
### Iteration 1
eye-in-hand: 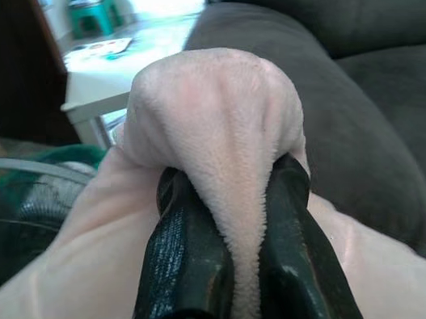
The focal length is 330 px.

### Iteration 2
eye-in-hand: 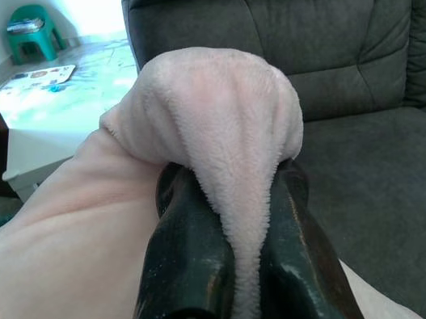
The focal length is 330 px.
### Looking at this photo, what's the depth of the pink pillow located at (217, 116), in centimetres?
Looks like 6.7 cm.

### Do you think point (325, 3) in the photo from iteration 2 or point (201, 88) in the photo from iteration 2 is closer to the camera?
Point (201, 88) in the photo from iteration 2 is closer to the camera.

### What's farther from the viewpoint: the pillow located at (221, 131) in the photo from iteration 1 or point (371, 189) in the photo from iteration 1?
Point (371, 189) in the photo from iteration 1 is further away.

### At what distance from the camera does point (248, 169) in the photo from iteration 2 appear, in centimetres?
Estimated at 6.4 cm.

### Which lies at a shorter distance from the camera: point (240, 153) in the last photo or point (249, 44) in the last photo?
Point (240, 153) in the last photo is nearer.

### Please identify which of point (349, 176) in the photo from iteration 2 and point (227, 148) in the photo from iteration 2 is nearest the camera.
That's point (227, 148) in the photo from iteration 2.

